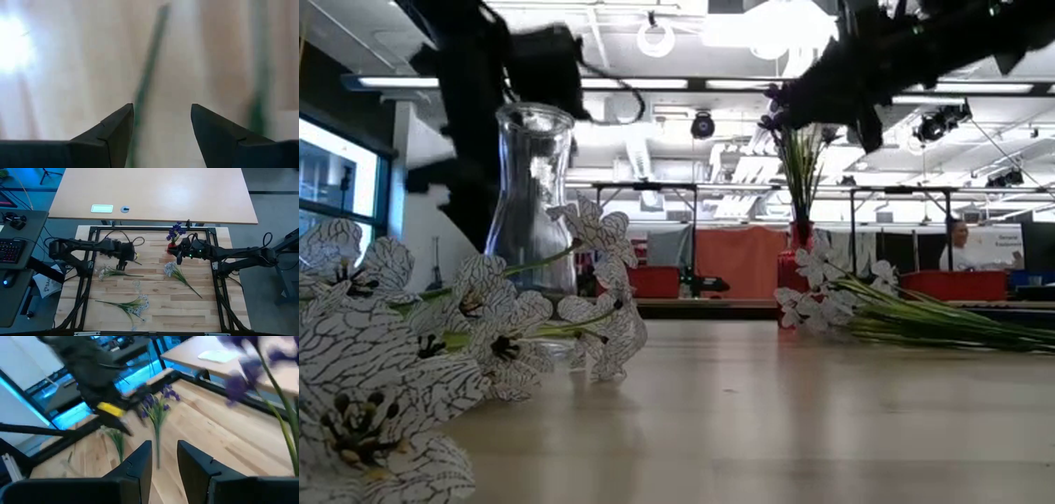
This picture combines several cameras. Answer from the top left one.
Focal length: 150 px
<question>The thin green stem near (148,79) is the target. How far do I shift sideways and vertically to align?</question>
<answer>1.2 cm to the left, 0.2 cm up</answer>
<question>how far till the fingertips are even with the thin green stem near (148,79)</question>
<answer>about 6.9 cm</answer>
